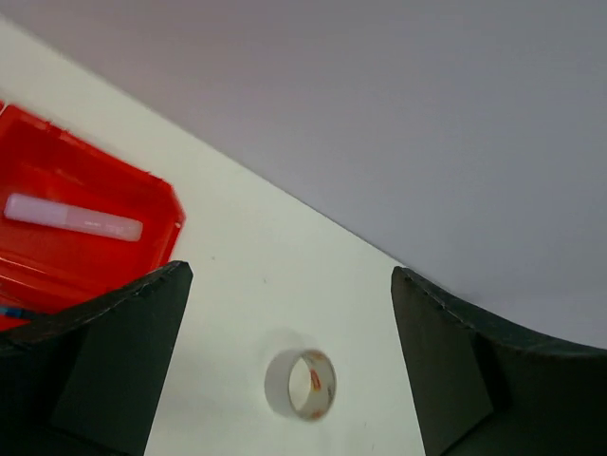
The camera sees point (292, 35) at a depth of 341 mm.
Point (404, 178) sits 504 mm from the camera.
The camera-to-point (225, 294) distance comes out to 464 mm.
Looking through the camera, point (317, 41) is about 342 mm away.
